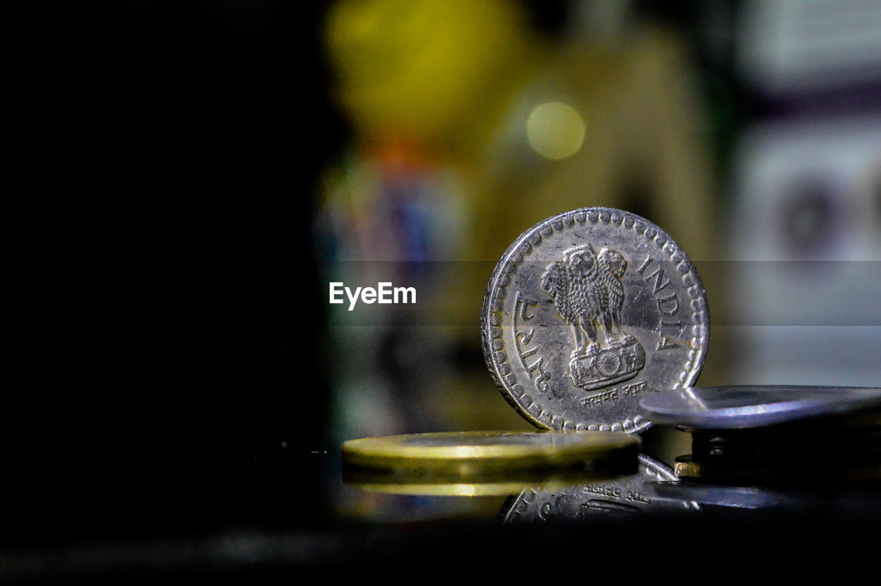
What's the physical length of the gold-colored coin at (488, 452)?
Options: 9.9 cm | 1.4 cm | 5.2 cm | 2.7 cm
2.7 cm

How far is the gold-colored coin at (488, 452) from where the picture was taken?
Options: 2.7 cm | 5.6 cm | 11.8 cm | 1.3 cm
11.8 cm

